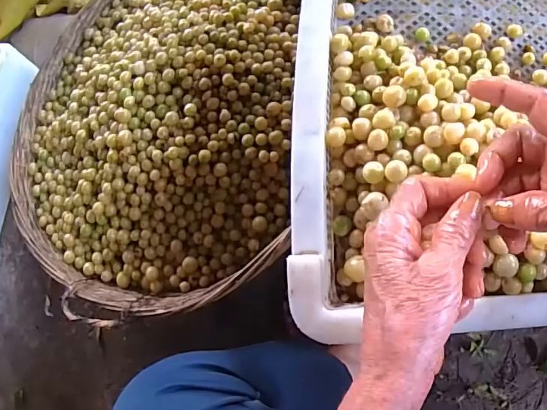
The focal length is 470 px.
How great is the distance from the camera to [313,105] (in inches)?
14.23

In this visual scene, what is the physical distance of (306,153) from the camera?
1.159 ft

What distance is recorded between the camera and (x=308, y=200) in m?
0.34

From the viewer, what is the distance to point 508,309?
0.969 feet

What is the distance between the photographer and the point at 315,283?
0.31m

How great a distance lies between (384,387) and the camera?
207 mm

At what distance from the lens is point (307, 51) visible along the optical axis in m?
0.38

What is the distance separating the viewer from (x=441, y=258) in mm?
213

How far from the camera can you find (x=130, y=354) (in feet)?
2.38
